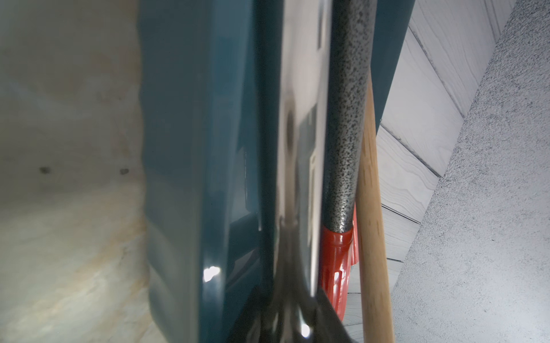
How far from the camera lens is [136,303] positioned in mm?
105

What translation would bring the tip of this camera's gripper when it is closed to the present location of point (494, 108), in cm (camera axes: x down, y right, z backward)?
(-18.6, 42.5, -28.6)

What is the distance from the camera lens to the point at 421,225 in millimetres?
507

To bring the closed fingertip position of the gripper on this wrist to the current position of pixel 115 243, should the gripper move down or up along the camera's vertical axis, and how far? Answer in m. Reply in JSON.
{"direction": "up", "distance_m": 0.023}

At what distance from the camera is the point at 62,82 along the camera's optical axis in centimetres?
6.1

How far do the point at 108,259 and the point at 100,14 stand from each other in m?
0.09

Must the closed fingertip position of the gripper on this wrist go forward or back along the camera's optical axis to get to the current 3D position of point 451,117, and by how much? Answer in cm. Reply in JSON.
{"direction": "forward", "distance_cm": 31.7}

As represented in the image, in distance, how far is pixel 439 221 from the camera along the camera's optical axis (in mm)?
482

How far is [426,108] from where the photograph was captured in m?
0.42

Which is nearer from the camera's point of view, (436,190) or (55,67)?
(55,67)

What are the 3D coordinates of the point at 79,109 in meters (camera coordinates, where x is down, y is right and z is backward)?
(-0.023, -0.070, -0.066)

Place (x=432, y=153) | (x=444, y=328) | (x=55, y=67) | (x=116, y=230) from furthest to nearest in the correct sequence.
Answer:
(x=444, y=328)
(x=432, y=153)
(x=116, y=230)
(x=55, y=67)

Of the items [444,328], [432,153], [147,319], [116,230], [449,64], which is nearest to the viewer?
[116,230]

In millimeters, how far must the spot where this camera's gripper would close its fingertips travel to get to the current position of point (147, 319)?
87

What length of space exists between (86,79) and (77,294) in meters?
0.08

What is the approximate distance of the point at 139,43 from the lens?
7.5cm

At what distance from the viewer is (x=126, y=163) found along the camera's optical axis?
0.271 feet

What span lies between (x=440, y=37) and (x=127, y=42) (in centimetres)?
51.6

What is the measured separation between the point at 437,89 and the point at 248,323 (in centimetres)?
52.9

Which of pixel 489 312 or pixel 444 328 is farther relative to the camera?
pixel 444 328

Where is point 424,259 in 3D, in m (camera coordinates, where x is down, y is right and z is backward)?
(0.200, 0.389, -0.522)

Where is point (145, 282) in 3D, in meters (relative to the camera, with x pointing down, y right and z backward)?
(0.053, -0.075, -0.105)

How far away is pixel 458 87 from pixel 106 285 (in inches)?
22.81

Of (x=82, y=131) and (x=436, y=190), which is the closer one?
(x=82, y=131)

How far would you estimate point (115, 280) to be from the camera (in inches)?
3.65

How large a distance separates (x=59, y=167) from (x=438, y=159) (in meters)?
0.58

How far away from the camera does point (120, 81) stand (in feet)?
0.24
